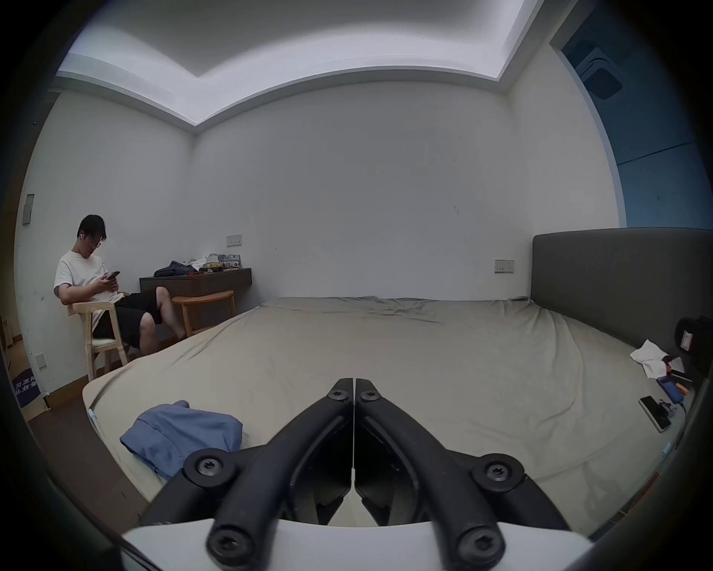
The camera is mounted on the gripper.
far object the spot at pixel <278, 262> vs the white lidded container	Not visible.
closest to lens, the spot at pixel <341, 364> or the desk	The spot at pixel <341, 364>.
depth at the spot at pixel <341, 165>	1.41 metres.
